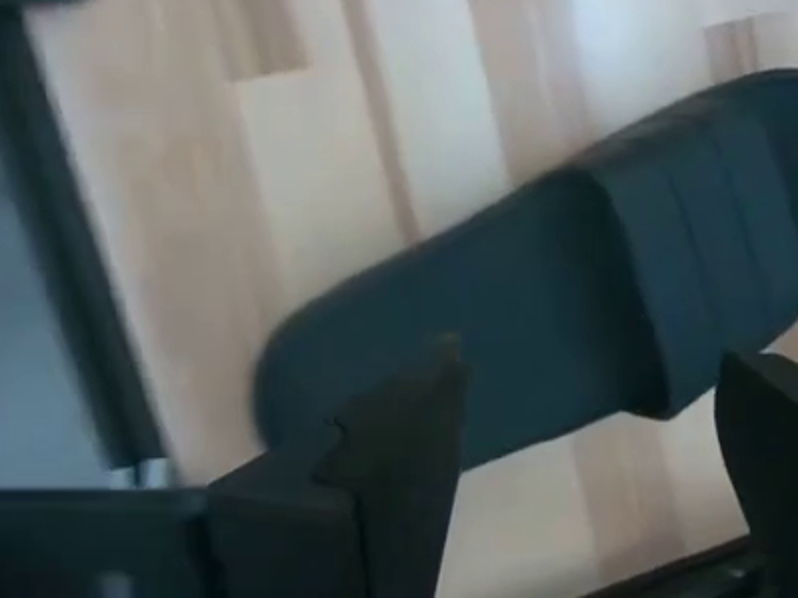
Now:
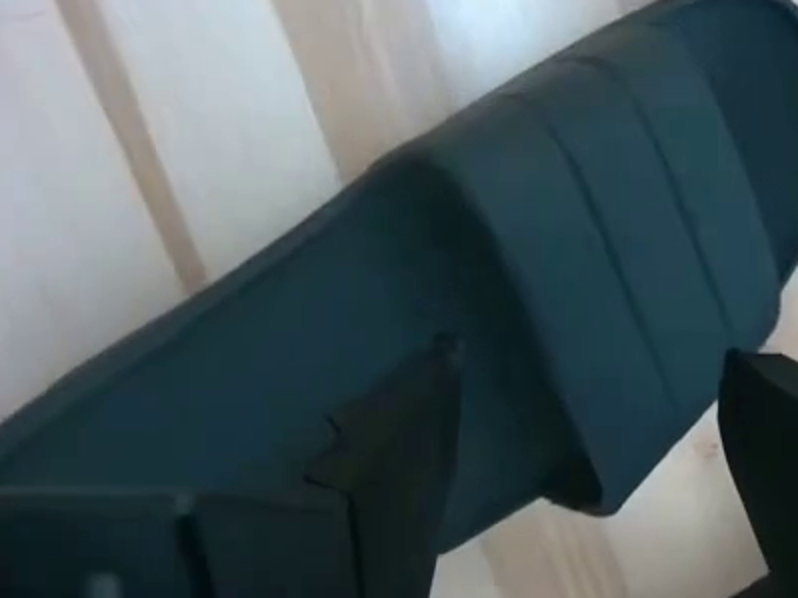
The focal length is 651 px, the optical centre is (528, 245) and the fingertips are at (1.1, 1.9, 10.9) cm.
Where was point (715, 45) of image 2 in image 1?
[777, 113]
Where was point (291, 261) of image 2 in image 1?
[476, 230]
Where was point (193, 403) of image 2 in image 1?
[405, 314]
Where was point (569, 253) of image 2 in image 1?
[664, 237]
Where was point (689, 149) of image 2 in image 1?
[748, 180]
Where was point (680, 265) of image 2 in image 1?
[735, 255]
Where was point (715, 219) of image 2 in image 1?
[762, 228]
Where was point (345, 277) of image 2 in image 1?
[509, 244]
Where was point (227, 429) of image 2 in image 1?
[423, 334]
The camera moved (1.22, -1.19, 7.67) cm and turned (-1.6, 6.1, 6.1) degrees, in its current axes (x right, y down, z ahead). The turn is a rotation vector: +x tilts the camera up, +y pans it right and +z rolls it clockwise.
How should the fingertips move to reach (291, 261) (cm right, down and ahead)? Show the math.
In image 1: (476, 230)
Lens distortion: small
Without the rotation = (476, 230) rotated by (1.6, -6.1, -6.1) degrees = (403, 221)
Shift in x = 403 - 291 = 112 px
Pixels from centre = 403 - 528 = -125 px
Depth = (focal length * move right - pixels from centre * move ahead) / shift = (651 * 1.22 - (-125) * 7.67) / 112 = (794.22 - (-958.75)) / 112 = 1752.97 / 112 = 15.7 cm
Right of the camera = (x - centre x) * depth / focal length = (291 - 528) * 15.7 / 651 = -5.7 cm
Down from the camera = (y - centre y) * depth / focal length = (261 - 245) * 15.7 / 651 = 0.4 cm
Offset = (right, down, depth) - fingertips = (-5.7, 0.4, 15.7) - (1.1, 1.9, 10.9) = (-6.8, -1.5, 4.8) cm
Would closing now pinch that exact spot? no
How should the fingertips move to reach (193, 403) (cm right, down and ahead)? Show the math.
In image 1: (405, 314)
Lens distortion: small
Without the rotation = (405, 314) rotated by (1.6, -6.1, -6.1) degrees = (339, 314)
Shift in x = 339 - 193 = 146 px
Pixels from centre = 339 - 528 = -189 px
Depth = (focal length * move right - pixels from centre * move ahead) / shift = (651 * 1.22 - (-189) * 7.67) / 146 = (794.22 - (-1449.63)) / 146 = 2243.85 / 146 = 15.4 cm
Right of the camera = (x - centre x) * depth / focal length = (193 - 528) * 15.4 / 651 = -7.9 cm
Down from the camera = (y - centre y) * depth / focal length = (403 - 245) * 15.4 / 651 = 3.7 cm
Offset = (right, down, depth) - fingertips = (-7.9, 3.7, 15.4) - (1.1, 1.9, 10.9) = (-9.0, 1.8, 4.5) cm
Would closing now pinch that exact spot? no
